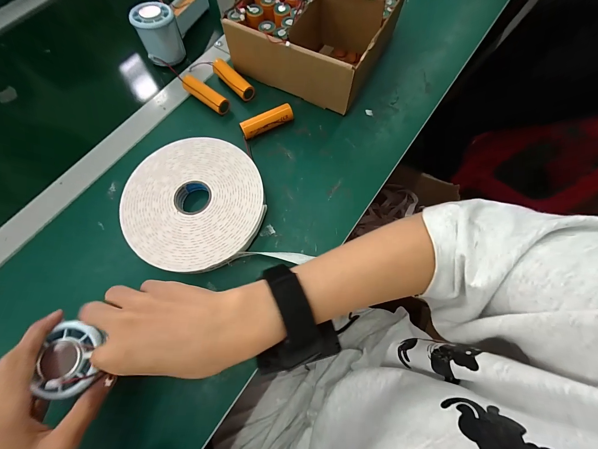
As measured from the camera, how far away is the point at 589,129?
70.1 cm

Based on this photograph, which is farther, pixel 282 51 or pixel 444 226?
pixel 282 51

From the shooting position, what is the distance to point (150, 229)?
28.9 centimetres

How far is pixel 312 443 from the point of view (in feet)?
1.025

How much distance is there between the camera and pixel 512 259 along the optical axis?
161 millimetres

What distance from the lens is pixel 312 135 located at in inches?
14.04

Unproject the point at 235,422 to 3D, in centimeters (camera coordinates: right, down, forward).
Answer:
(-9.3, 29.1, 38.1)

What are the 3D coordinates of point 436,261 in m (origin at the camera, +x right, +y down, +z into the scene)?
(0.098, 0.027, 0.186)

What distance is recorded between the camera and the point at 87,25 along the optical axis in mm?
551

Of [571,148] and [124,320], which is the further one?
[571,148]

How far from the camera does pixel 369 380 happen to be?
0.905 ft

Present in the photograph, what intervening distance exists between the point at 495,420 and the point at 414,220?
13.4 cm

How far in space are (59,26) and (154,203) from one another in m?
0.515

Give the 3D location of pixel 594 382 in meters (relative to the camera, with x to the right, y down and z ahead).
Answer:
(0.141, 0.075, 0.124)

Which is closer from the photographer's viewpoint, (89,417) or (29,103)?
(89,417)

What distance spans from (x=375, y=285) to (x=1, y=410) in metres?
0.270

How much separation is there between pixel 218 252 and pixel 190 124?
0.667 feet

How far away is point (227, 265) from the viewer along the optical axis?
297 mm

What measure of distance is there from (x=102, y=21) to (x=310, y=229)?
680mm

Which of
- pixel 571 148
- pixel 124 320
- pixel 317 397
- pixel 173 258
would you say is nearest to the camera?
pixel 124 320

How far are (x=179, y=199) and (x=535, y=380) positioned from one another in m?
0.336

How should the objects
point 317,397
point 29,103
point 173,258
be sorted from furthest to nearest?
point 29,103 → point 317,397 → point 173,258

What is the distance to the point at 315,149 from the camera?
348 millimetres
